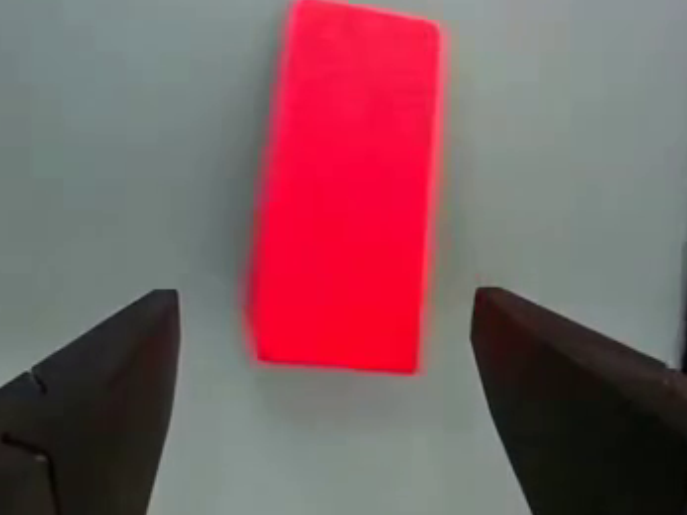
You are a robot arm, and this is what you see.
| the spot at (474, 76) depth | 0.136m |
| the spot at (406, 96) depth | 0.125m |
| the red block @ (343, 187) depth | 0.124m |
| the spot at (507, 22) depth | 0.134m |
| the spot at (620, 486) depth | 0.076m |
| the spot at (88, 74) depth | 0.119m |
